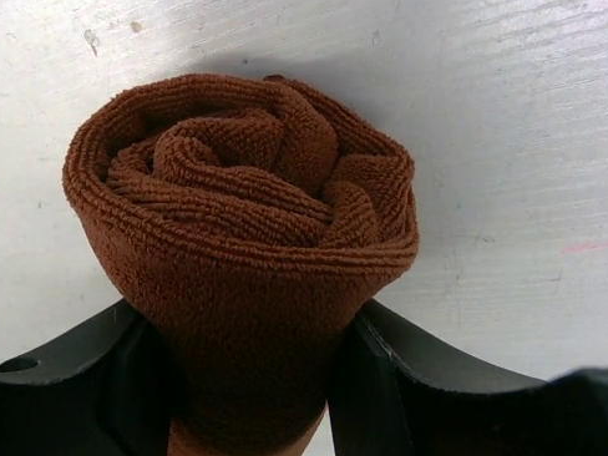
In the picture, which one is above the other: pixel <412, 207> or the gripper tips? pixel <412, 207>
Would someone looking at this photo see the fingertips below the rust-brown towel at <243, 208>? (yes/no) yes
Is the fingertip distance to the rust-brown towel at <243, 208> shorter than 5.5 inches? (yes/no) yes
